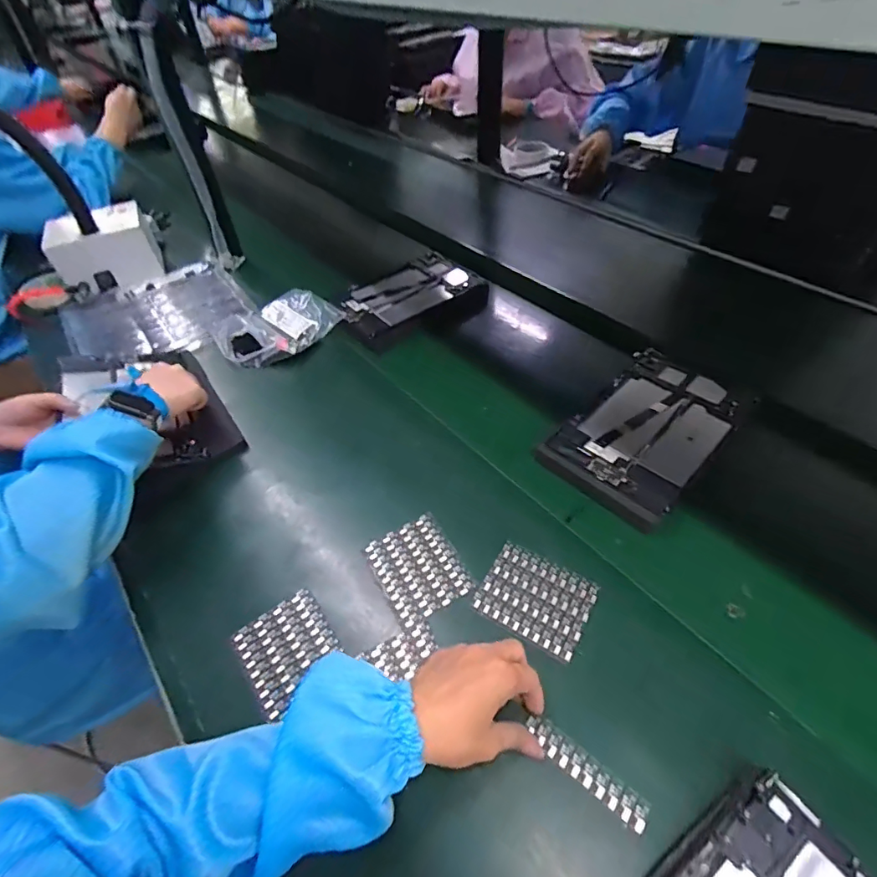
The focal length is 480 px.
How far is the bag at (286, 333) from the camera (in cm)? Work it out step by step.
Edges: (222, 355), (333, 305)
Physical span ≈ 20.0 cm
Span in the image = √((333 - 222)² + (355 - 305)²) = 122 px
Depth = focal length · physical span / span in the image = 480 · 20.0 / 122 = 78.7 cm
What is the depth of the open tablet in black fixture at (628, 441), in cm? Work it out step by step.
Edges: (703, 376), (601, 504)
Physical span ≈ 20.0 cm
Span in the image = √((703 - 601)² + (504 - 376)²) = 164 px
Depth = focal length · physical span / span in the image = 480 · 20.0 / 164 = 58.5 cm
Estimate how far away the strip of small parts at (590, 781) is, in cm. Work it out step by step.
Edges: (526, 719), (646, 823)
Physical span ≈ 12.3 cm
Span in the image = √((646 - 526)² + (823 - 719)²) = 159 px
Depth = focal length · physical span / span in the image = 480 · 12.3 / 159 = 37.1 cm
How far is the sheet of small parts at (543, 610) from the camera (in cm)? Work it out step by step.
Edges: (487, 573), (585, 626)
Physical span ≈ 10.9 cm
Span in the image = √((585 - 487)² + (626 - 573)²) = 111 px
Depth = focal length · physical span / span in the image = 480 · 10.9 / 111 = 47.1 cm
